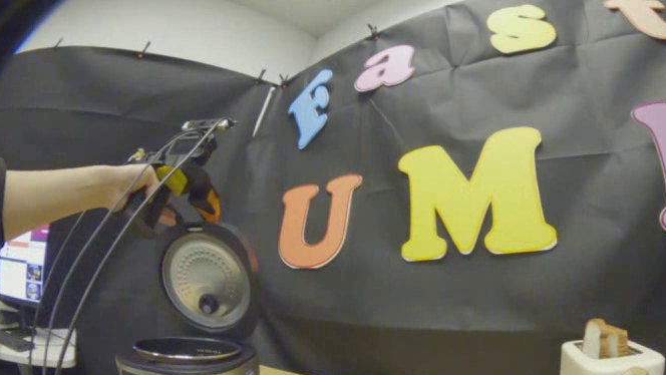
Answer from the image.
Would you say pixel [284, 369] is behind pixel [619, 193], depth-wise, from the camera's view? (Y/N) Y.
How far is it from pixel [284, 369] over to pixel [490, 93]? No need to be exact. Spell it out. Forty-three inches.
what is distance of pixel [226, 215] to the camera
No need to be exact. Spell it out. Fifty-two inches.
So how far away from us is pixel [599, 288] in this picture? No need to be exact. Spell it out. Seventeen inches.
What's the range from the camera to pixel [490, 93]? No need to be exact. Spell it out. Thirty inches.
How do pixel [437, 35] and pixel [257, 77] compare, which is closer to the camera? Pixel [437, 35].
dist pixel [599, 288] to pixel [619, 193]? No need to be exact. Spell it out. Eight inches.
